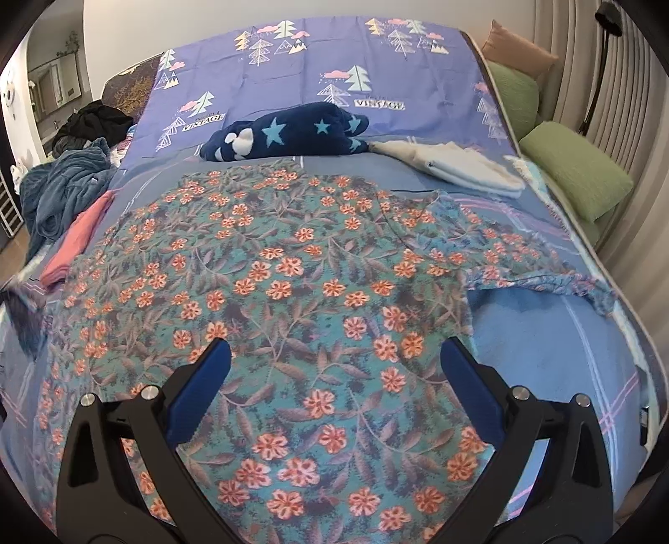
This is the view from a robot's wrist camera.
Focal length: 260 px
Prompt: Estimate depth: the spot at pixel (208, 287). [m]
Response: 0.206 meters or so.

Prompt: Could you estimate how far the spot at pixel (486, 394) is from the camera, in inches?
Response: I'd estimate 2.7 inches.

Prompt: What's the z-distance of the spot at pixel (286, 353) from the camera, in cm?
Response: It's about 16.7 centimeters away.

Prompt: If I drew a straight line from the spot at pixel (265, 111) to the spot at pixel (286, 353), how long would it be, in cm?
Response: Around 75.9 centimeters, point to point.

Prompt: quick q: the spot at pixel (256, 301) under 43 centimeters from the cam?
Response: Yes.

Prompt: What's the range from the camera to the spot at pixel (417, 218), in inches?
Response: It's 10.6 inches away.

